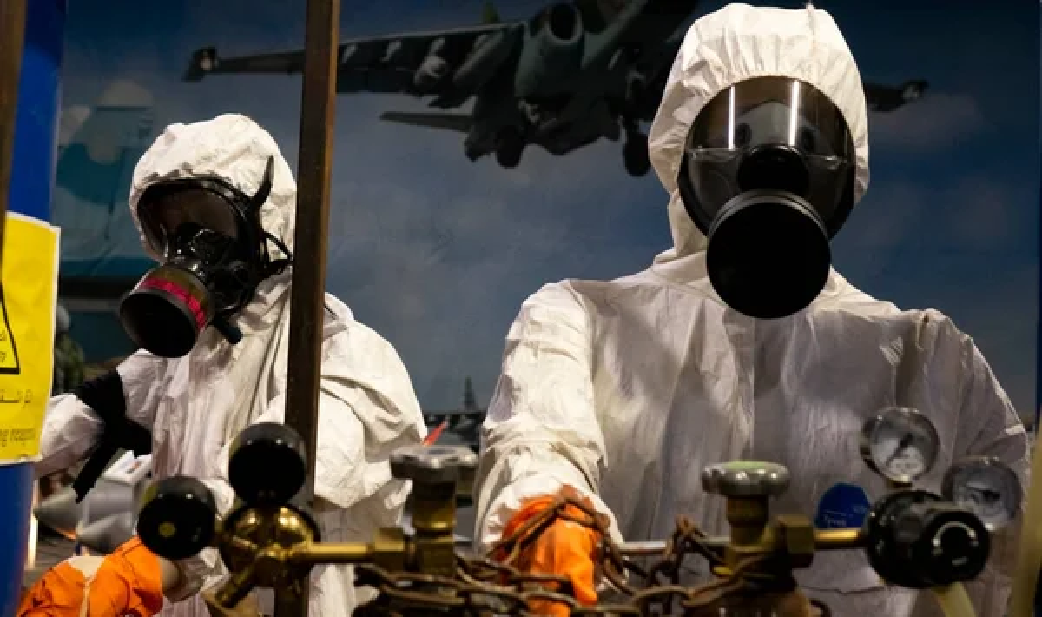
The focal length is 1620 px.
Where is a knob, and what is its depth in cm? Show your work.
Pixel: (924, 541)
Endpoints: (865, 529), (987, 553)
Apparent span = √((987 − 865)² + (553 − 529)²) = 124 px
True span ≈ 9.1 cm
Depth = focal length × true span ÷ apparent span = 1620 × 9.1 ÷ 124 = 118.9 cm
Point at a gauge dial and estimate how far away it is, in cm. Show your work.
Pixel: (985, 490)
Endpoints: (949, 470), (1018, 511)
Apparent span = √((1018 − 949)² + (511 − 470)²) = 80 px
True span ≈ 6.2 cm
Depth = focal length × true span ÷ apparent span = 1620 × 6.2 ÷ 80 = 125.5 cm
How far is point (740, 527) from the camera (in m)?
1.223
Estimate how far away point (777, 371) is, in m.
1.739
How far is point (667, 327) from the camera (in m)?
1.751
